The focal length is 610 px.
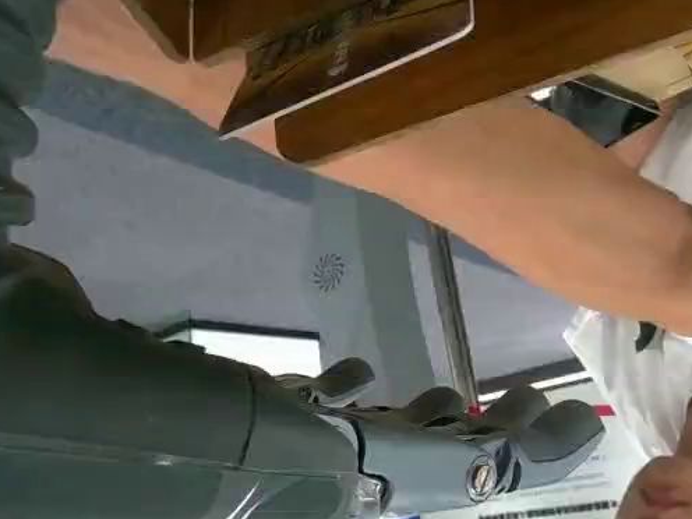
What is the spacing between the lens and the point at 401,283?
1.374 m

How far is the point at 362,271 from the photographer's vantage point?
1313 millimetres

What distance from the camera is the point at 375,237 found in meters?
1.374

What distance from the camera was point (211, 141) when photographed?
1826 millimetres
